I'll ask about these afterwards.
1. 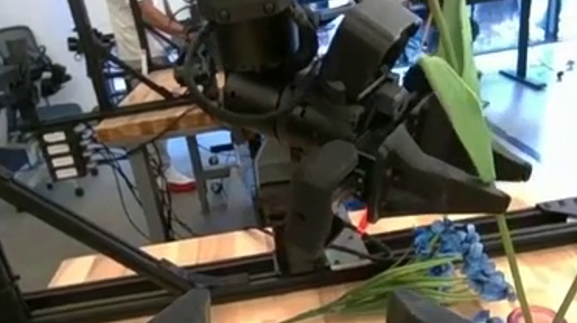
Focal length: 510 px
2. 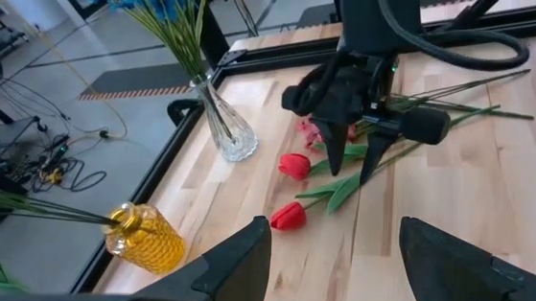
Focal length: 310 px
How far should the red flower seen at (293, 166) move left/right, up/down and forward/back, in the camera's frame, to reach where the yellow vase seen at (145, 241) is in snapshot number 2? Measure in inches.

7.1 inches left, 3.7 inches down and 2.7 inches back

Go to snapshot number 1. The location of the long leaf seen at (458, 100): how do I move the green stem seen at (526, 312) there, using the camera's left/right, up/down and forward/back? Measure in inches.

3.1 inches left, 5.1 inches up and 3.0 inches back

